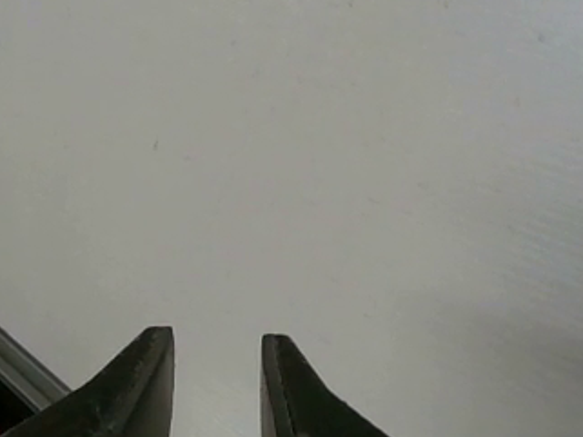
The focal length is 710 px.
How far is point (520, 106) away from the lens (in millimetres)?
244

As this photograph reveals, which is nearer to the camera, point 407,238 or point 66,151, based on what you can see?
point 407,238

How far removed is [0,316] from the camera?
0.547m

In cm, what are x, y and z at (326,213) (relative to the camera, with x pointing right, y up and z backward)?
(1.4, 0.2, -30.7)

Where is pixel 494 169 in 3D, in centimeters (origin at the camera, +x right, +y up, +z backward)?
(7.0, 1.7, -25.4)

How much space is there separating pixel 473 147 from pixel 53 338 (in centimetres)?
35.2

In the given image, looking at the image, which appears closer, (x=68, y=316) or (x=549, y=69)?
(x=549, y=69)

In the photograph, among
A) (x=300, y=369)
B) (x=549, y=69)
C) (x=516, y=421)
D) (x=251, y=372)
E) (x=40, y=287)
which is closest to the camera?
(x=300, y=369)

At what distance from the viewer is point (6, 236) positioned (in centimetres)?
51.3

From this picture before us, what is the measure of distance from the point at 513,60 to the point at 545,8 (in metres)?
0.019

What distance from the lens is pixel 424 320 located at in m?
0.285

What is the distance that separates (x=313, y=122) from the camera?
0.303 meters

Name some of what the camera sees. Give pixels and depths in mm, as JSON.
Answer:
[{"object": "metal rail", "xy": [28, 370], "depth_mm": 535}]

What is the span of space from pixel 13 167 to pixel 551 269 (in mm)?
371

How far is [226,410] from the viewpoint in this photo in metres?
0.380

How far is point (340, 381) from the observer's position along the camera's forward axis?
12.61 inches

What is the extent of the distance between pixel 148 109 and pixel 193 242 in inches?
2.89

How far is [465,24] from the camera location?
25.1 centimetres
